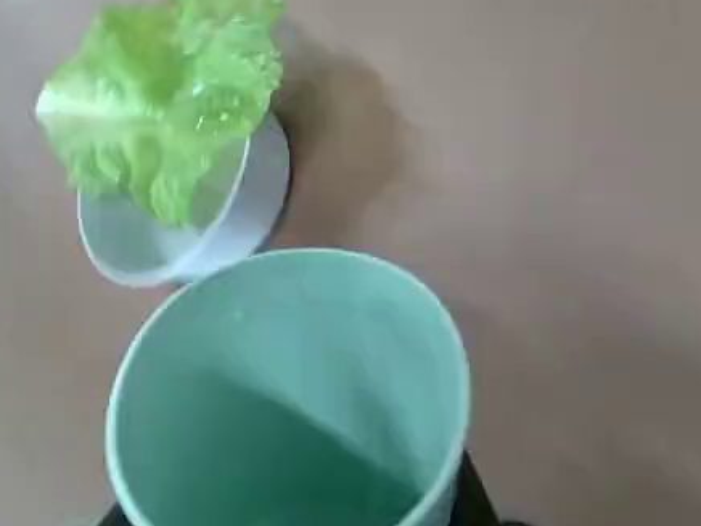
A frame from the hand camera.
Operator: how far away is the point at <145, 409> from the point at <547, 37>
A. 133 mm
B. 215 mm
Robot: B
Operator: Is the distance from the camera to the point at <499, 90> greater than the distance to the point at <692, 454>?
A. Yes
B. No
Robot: A
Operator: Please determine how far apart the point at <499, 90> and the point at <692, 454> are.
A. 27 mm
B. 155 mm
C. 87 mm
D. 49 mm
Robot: B
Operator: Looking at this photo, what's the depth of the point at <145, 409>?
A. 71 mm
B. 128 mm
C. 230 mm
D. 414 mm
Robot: B
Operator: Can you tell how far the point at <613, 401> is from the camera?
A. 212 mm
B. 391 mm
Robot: A
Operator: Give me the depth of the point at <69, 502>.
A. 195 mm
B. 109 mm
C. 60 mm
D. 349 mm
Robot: D
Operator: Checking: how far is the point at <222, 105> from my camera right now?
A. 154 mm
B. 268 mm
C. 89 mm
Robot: B
